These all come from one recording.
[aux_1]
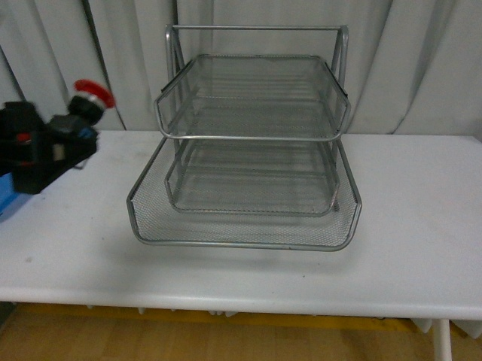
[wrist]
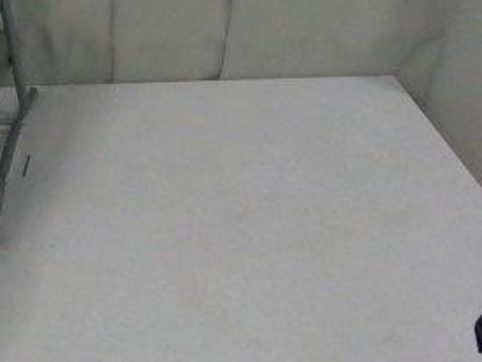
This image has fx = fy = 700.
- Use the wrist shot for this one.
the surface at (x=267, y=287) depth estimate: 48.8 cm
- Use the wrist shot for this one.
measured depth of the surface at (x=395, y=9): 72.0 cm
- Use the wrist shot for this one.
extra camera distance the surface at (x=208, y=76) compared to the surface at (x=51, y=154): 13.1 cm
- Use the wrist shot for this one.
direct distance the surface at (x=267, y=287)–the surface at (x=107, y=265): 11.3 cm
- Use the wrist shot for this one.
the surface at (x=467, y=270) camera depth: 52.2 cm
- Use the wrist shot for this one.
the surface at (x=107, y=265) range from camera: 49.0 cm
